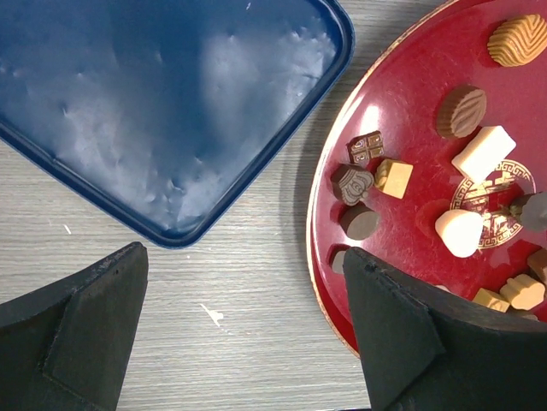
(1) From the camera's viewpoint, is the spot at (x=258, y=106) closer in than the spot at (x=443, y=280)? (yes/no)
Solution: Yes
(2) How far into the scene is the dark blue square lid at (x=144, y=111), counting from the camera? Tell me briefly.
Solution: Maybe 22.4 cm.
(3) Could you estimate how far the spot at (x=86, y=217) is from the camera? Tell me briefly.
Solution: The depth is 23.9 cm.
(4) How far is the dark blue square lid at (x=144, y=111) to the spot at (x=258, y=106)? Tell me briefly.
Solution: About 7.1 cm apart.
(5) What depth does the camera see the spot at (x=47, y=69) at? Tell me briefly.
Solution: 20.7 cm from the camera.
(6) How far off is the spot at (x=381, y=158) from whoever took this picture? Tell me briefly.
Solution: Depth: 26.0 cm.
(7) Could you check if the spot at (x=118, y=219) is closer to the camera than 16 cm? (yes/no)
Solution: No
